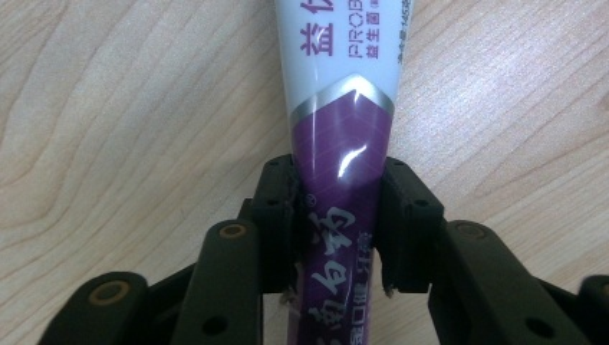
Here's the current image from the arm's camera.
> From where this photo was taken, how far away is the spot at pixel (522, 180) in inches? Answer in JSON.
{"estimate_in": 4.3}
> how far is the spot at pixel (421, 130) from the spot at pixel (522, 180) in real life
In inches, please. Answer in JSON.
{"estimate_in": 1.6}
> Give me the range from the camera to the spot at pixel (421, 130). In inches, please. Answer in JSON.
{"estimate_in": 4.1}
